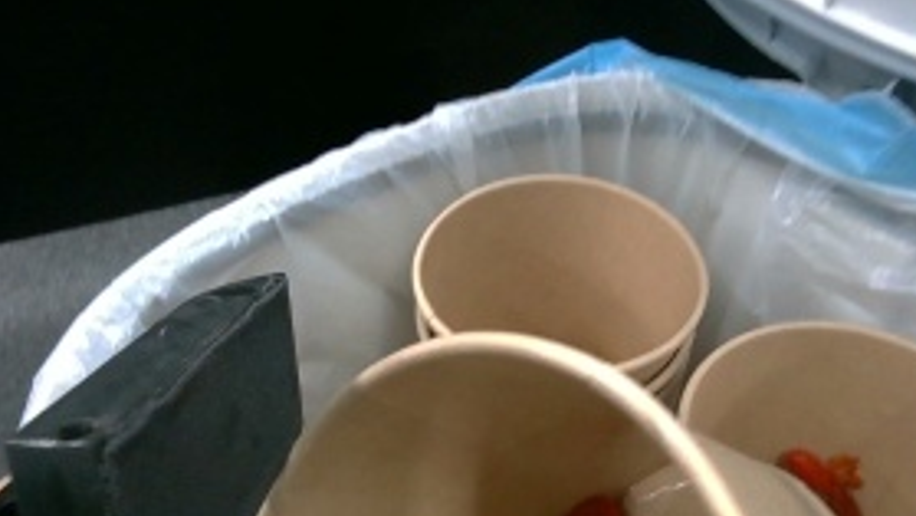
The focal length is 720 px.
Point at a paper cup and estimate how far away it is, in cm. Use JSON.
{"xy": [556, 258], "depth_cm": 21.4}
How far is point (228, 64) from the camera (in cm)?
82.8
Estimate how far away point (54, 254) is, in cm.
121.7
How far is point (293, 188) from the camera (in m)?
0.171
